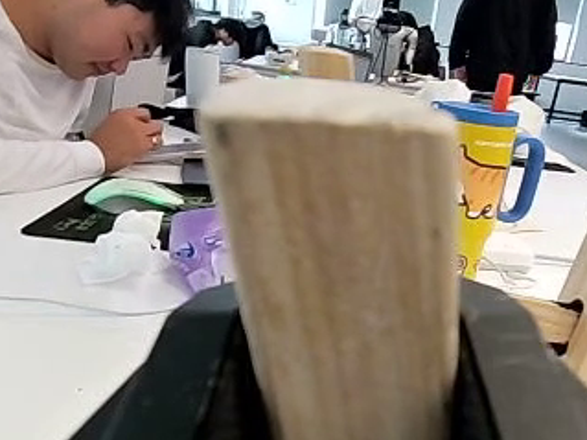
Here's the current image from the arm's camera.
(1) Next, the distance between the spot at column 19, row 126 and the spot at column 175, row 361. (in centimeters) Roughly is fine. Write numbers in words.
Solution: ninety-one centimetres
(2) Which one is more distant from the lens: the spot at column 52, row 201 or the spot at column 52, row 91?
Solution: the spot at column 52, row 91
(3) Would the spot at column 175, row 361 be more than 20 centimetres from the camera in this shot?
Solution: no
